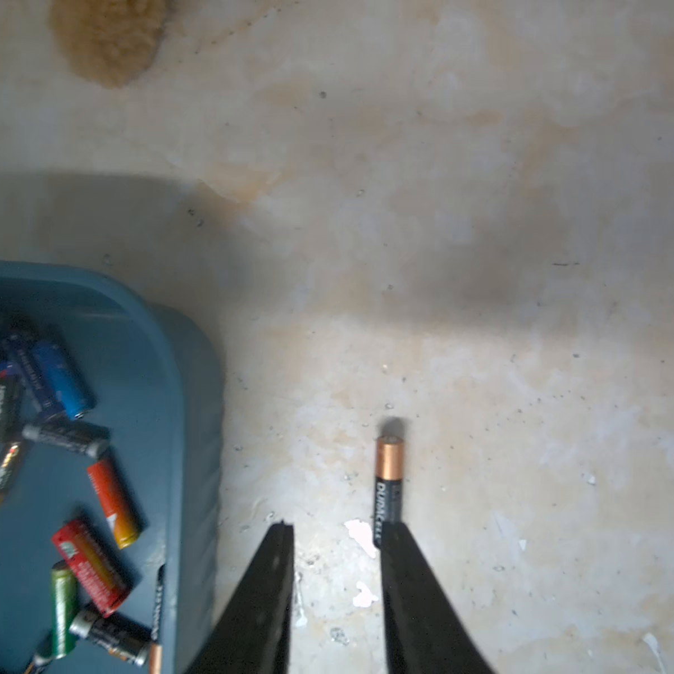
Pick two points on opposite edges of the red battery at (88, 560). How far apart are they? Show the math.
Real span ~ 4.7 cm
Opposite edges: (64, 526), (119, 605)
Span in the image = sqrt((119 - 64)**2 + (605 - 526)**2) = 96 px
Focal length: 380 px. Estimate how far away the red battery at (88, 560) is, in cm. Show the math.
Distance from the camera = focal length * real span / span in the image = 380 * 4.7 / 96 = 18.6 cm
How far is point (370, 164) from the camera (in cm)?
19.0
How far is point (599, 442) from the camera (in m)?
0.179
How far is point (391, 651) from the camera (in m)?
0.082
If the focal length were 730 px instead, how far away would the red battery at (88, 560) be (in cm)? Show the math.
Distance from the camera = focal length * real span / span in the image = 730 * 4.7 / 96 = 35.7 cm
